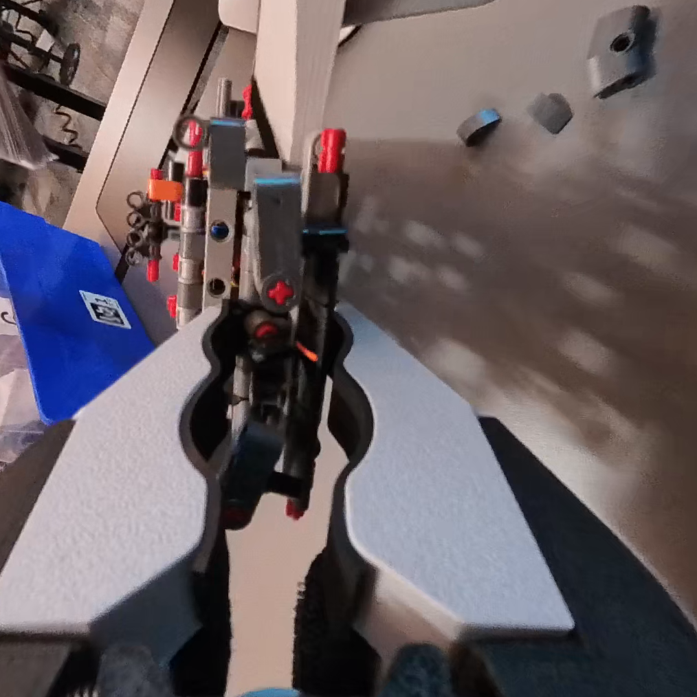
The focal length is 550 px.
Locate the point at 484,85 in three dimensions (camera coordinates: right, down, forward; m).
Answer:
(0.051, -0.105, 0.236)

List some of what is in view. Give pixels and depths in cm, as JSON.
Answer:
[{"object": "counter", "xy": [691, 346], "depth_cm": 17.5}]

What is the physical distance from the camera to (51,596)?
61 millimetres

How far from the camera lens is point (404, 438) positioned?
0.09m

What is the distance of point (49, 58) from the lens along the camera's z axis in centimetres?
311.1

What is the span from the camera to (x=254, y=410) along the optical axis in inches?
4.58

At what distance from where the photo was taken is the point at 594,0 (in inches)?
8.32

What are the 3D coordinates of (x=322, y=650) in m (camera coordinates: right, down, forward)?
(-0.013, 0.124, 0.223)

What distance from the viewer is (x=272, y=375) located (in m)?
0.12

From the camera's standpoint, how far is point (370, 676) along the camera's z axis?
0.20 meters

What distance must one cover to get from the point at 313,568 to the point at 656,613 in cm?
20.5

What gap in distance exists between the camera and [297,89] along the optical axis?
11.2 cm
